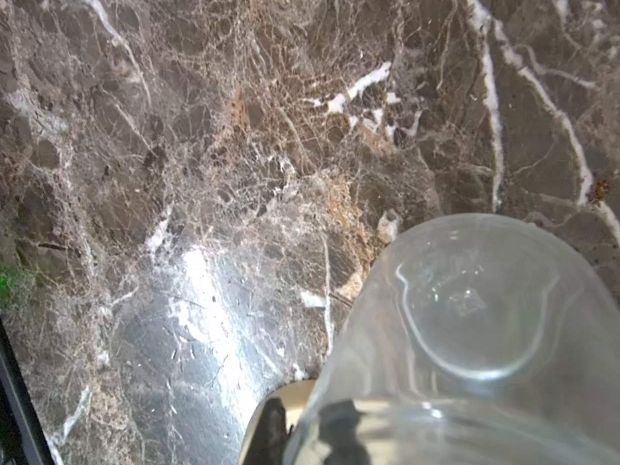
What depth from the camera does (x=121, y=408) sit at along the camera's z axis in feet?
0.654

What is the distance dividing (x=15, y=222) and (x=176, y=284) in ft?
0.335

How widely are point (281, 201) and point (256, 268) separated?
3.8 cm

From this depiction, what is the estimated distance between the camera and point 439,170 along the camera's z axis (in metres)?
0.178

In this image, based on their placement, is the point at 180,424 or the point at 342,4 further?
the point at 180,424

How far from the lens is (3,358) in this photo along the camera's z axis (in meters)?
0.200

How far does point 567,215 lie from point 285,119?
156 millimetres

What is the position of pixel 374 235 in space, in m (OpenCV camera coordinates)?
(0.035, 0.001, 0.183)

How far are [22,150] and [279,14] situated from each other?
164mm

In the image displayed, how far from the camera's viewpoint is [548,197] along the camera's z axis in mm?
176

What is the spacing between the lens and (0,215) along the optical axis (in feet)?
0.639

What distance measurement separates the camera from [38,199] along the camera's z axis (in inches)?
7.58

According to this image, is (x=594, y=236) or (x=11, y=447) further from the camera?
(x=11, y=447)

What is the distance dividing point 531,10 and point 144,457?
31.4 cm

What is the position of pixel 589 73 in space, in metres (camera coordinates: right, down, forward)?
(0.143, -0.076, 0.171)

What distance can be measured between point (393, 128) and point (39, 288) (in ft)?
0.726

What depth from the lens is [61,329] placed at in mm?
198

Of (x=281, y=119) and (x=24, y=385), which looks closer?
(x=281, y=119)

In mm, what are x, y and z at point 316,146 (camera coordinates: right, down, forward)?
(4, -44, 181)

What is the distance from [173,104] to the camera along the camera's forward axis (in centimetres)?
18.4

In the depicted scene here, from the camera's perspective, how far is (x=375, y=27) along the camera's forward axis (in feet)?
0.573
